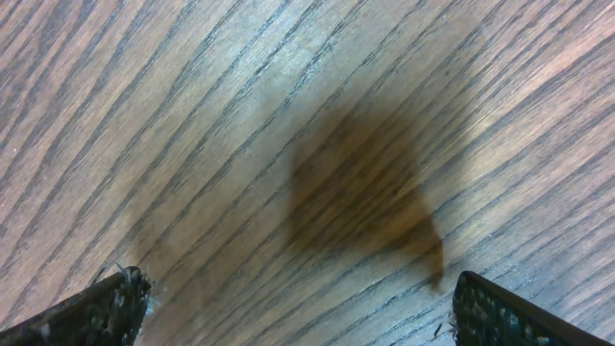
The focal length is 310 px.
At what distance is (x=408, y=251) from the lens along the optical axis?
0.10 meters

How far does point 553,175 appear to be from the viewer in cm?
9.6

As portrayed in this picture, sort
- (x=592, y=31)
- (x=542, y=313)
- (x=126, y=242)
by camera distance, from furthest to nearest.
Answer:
(x=126, y=242) > (x=592, y=31) > (x=542, y=313)

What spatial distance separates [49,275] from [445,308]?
0.15 meters

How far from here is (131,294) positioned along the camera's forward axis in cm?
8.4

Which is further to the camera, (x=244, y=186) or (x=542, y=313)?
(x=244, y=186)

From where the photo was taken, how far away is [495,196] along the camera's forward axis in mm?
99

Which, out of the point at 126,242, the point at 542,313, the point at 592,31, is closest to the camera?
the point at 542,313

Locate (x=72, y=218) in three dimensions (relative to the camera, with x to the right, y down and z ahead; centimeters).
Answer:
(-8.5, 1.7, 11.3)

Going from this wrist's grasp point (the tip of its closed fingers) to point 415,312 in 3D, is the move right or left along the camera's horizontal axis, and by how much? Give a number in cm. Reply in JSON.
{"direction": "right", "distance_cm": 3.9}

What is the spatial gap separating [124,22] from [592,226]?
0.535 ft

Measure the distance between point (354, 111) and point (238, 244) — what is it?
60mm

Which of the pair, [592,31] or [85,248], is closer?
[592,31]

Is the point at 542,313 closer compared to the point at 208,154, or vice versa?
the point at 542,313

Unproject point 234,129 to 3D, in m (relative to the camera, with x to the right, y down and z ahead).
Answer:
(-0.023, -0.014, 0.102)

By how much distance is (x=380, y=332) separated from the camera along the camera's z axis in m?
0.11

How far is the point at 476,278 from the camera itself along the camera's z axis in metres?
0.09

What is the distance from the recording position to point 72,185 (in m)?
0.11

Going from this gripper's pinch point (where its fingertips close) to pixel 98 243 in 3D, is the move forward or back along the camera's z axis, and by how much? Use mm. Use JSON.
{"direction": "forward", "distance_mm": 19}

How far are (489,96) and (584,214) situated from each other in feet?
0.16

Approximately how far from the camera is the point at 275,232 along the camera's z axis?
0.11 metres

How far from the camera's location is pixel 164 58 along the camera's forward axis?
3.95 inches

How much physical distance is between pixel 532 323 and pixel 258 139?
8.5 centimetres

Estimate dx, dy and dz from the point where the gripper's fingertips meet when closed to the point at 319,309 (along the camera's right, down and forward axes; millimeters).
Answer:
(5, 15, 16)

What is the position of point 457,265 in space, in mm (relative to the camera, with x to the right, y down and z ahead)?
(51, 32, 104)

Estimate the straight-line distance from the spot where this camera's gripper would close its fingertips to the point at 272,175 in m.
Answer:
0.04

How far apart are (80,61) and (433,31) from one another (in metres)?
0.11
